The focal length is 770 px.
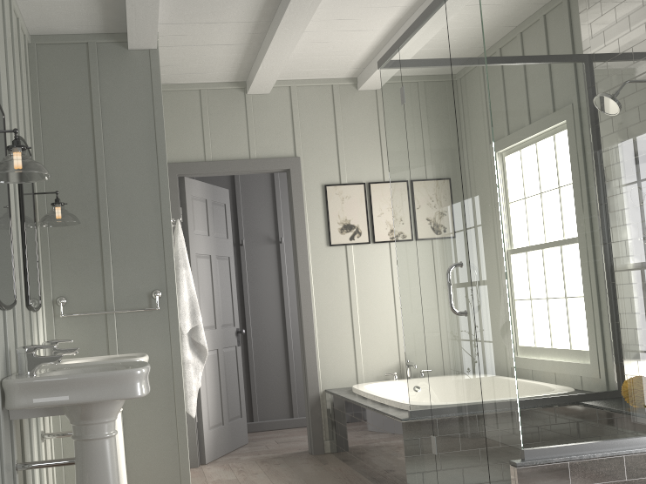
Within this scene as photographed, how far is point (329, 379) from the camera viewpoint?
567cm

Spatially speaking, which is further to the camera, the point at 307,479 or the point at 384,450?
the point at 307,479

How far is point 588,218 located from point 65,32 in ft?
10.1

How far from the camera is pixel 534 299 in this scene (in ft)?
9.68

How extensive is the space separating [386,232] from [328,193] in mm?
531

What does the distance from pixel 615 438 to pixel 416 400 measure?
45.5 inches

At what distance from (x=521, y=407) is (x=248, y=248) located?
170 inches

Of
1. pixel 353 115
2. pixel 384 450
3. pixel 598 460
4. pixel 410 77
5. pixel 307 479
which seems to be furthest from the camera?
pixel 353 115

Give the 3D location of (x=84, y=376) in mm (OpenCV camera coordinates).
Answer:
(-882, 497, 2766)

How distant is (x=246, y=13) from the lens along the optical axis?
4.45 meters

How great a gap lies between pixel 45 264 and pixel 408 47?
2.31 m

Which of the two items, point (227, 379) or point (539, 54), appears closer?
point (539, 54)

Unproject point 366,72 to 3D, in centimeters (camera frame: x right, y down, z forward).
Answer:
(31, -123, 570)

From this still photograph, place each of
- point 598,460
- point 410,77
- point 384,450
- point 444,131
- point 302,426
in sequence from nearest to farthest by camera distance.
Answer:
point 598,460 → point 444,131 → point 410,77 → point 384,450 → point 302,426

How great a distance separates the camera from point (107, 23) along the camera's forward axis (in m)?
4.35

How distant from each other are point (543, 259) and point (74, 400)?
1824 mm

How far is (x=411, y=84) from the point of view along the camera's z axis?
12.3ft

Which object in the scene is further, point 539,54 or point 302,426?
point 302,426

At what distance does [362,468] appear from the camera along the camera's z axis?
189 inches

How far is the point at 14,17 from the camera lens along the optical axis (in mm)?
3929

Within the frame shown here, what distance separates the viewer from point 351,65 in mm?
5633

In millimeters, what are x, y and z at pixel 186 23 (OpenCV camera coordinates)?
(-800, -1277, 4505)

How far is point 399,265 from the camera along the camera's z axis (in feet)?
13.3
